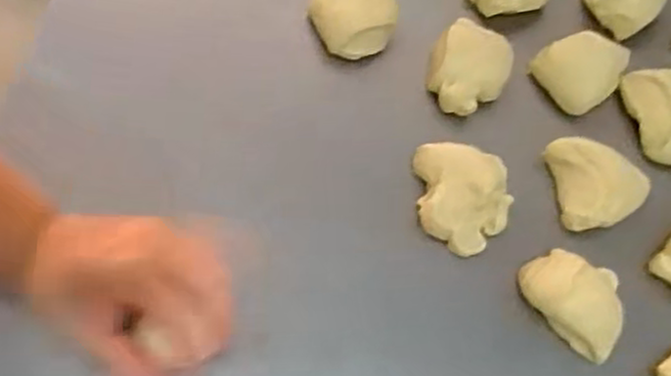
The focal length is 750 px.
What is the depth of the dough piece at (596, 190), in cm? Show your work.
Edges: (553, 183), (650, 183)
Physical size ≈ 6.9 cm
Size in pixels = 650 - 553 = 97 px
Depth = focal length × physical size / size in pixels = 750 × 6.9 / 97 = 53.4 cm
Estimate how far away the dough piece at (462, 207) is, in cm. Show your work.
Edges: (462, 143), (462, 258)
Physical size ≈ 7.9 cm
Size in pixels = 258 - 143 = 115 px
Depth = focal length × physical size / size in pixels = 750 × 7.9 / 115 = 51.5 cm
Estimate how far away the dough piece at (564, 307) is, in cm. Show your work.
Edges: (523, 265), (611, 354)
Physical size ≈ 8.4 cm
Size in pixels = √((611 - 523)² + (354 - 265)²) = 125 px
Depth = focal length × physical size / size in pixels = 750 × 8.4 / 125 = 50.4 cm
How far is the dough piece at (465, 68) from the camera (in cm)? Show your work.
Edges: (488, 29), (445, 114)
Physical size ≈ 7.1 cm
Size in pixels = √((488 - 445)² + (114 - 29)²) = 95 px
Depth = focal length × physical size / size in pixels = 750 × 7.1 / 95 = 56.1 cm
